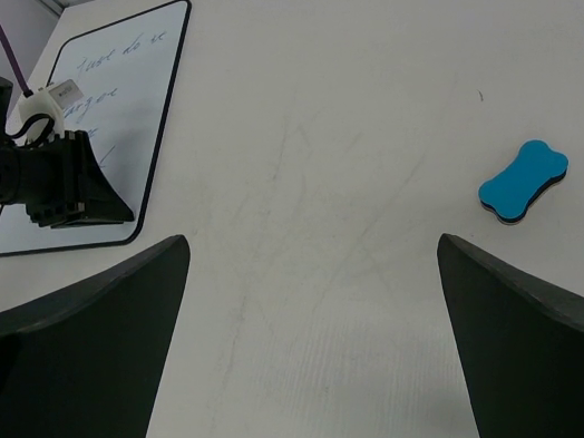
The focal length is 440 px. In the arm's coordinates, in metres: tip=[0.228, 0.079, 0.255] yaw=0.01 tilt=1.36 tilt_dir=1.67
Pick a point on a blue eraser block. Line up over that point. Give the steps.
Blue eraser block: pixel (538, 167)
Spot straight below the gripper: (431, 341)
Error right in the image: about 0.105 m
Error up in the image: about 0.131 m
Image right, in the arm's axes = (cos(yaw), sin(yaw)) = (cos(0.01), sin(0.01)) = (1.000, 0.010)
Image up, in the arm's axes = (-sin(yaw), cos(yaw)) = (-0.010, 1.000)
Move = error right * image right + error up * image up = 0.105 * (1.000, 0.010) + 0.131 * (-0.010, 1.000) = (0.104, 0.132) m
Goal = tip + move = (0.228, 0.079) + (0.104, 0.132) = (0.332, 0.211) m
Distance to move = sqrt(0.104^2 + 0.132^2) = 0.168 m
Lined up before the move (within 0.02 m)? 0.168 >= 0.02, so no
